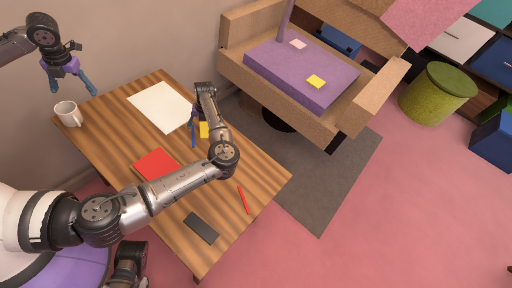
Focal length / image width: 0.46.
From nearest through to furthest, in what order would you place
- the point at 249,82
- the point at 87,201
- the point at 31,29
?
the point at 87,201 → the point at 31,29 → the point at 249,82

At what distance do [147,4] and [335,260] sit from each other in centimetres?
182.1

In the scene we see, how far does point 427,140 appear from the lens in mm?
2477

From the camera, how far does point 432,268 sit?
1688mm

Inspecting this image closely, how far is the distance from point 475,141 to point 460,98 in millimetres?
548

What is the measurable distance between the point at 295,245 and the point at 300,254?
0.061 metres

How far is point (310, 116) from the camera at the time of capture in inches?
59.62

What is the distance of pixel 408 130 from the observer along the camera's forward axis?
2.508 metres

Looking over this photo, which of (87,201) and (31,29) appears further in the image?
(31,29)

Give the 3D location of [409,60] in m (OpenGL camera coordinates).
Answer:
(1.814, 0.987, -2.859)

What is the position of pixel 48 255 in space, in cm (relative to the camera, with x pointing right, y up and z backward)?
(-48.6, -26.1, -56.7)

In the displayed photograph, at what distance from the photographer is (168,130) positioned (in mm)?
1137

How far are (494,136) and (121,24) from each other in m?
3.186

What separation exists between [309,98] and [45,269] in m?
1.360

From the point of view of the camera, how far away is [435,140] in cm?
250.3

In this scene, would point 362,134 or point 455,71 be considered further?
point 455,71

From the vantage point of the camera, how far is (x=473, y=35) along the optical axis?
93.90 inches

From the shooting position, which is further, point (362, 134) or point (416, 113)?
point (416, 113)

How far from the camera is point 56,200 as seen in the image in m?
0.500

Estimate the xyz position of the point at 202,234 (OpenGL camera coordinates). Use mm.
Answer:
(-198, -335, -894)

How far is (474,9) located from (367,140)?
5.231 ft

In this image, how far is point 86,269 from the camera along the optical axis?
64.5cm

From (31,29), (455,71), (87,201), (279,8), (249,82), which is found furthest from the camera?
(455,71)
